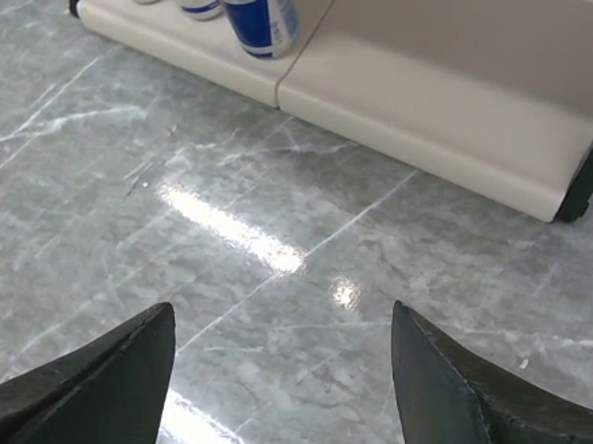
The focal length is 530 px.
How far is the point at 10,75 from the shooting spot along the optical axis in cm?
54.2

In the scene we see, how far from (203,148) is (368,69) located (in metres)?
0.152

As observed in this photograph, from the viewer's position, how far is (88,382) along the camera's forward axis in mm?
90

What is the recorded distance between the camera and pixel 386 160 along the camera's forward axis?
1.382 feet

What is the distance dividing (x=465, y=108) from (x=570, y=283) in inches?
5.69

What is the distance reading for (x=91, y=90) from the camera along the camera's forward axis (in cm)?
51.2

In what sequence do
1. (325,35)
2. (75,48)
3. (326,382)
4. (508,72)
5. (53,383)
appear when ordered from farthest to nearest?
(75,48), (325,35), (508,72), (326,382), (53,383)

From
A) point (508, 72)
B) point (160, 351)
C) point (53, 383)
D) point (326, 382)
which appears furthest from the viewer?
point (508, 72)

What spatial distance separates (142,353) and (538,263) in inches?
12.75

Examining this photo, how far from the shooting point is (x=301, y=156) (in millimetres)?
439

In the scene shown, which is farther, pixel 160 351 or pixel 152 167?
pixel 152 167

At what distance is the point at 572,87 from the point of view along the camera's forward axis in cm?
38.2

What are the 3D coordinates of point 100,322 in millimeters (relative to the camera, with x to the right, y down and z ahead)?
(-158, 82, 427)

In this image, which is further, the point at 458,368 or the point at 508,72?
the point at 508,72

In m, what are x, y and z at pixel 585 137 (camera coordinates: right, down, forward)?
(0.199, -0.058, 0.367)

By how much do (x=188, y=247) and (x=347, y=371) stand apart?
162mm

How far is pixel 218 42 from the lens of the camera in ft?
1.524

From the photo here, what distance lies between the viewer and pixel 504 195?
0.376 m

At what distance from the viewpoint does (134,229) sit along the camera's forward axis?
450 millimetres

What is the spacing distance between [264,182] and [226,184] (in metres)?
0.033

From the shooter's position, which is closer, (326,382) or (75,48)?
(326,382)

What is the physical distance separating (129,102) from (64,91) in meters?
0.075

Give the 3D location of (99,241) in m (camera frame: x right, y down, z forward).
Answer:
(-0.168, 0.017, 0.453)
